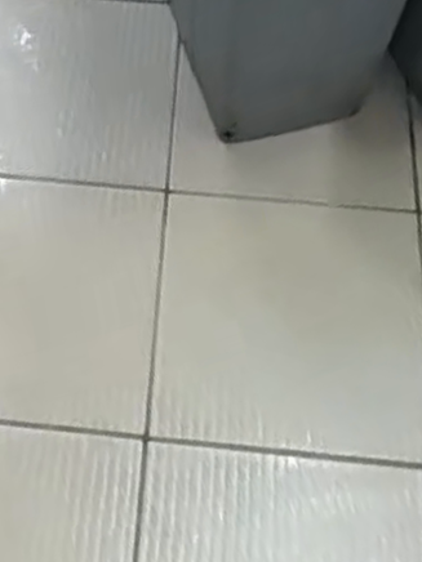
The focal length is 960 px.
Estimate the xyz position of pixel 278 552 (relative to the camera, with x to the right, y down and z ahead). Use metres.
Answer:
(0.064, 0.267, 1.023)

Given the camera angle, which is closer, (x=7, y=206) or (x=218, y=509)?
(x=218, y=509)

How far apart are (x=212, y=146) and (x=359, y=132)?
0.184 metres

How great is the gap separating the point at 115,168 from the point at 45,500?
40.7 cm

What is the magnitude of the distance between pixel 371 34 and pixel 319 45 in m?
0.057

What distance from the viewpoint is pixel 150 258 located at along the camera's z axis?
1.135m

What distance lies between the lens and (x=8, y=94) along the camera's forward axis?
4.076 ft

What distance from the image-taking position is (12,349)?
42.40 inches

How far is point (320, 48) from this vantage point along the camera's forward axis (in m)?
1.068

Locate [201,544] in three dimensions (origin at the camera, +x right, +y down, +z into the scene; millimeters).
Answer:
(-12, 261, 1017)

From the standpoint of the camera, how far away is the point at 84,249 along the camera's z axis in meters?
1.146

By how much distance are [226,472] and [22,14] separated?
2.263ft

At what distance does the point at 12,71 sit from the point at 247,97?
33.9 cm

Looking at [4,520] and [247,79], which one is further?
[247,79]

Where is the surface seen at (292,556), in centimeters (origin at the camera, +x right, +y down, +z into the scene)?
(7.8, 26.9, 102.0)

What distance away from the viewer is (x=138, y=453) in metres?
1.046

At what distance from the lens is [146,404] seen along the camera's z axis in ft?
3.474

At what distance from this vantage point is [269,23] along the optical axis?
1.058m

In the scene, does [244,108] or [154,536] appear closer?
[154,536]

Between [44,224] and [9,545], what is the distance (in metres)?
0.371

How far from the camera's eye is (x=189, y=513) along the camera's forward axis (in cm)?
102.6
